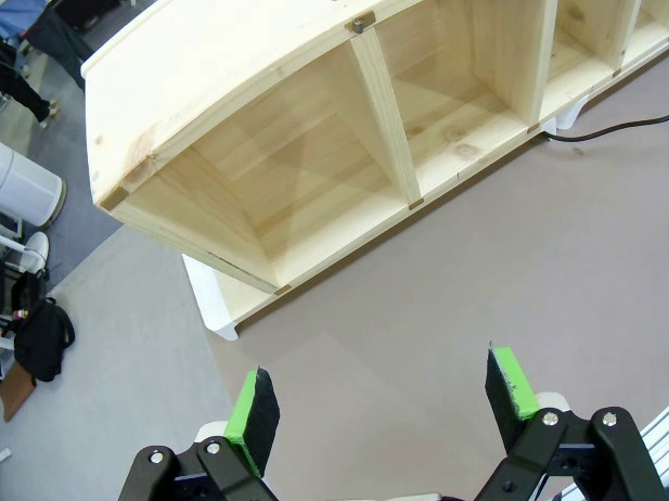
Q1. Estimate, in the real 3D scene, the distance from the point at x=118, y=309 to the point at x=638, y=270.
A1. 200.8cm

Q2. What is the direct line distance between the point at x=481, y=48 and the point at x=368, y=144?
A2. 18.9cm

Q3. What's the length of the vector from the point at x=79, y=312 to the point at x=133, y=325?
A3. 47.8cm

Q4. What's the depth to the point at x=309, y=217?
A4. 48.8cm

